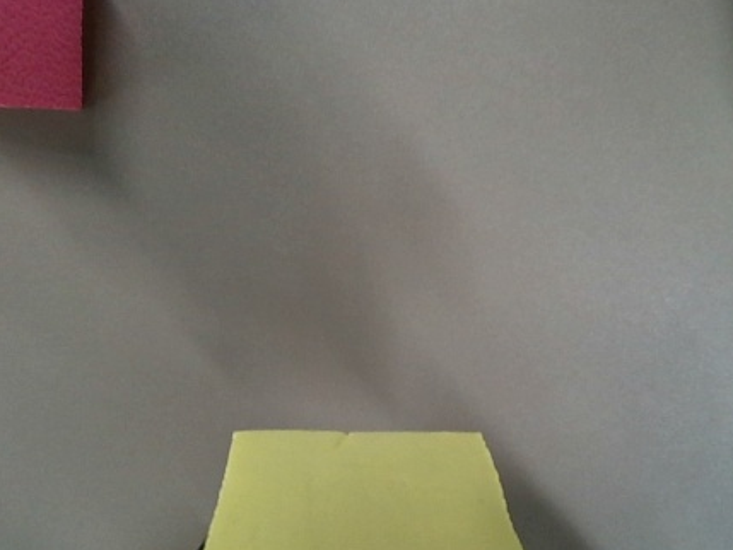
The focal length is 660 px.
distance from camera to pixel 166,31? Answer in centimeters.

25.9 cm

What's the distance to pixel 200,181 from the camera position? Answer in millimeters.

269 mm

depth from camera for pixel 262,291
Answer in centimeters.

27.5 cm

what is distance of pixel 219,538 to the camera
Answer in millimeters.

120 mm

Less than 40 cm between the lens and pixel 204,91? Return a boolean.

true

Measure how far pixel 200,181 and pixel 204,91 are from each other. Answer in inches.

1.3 in

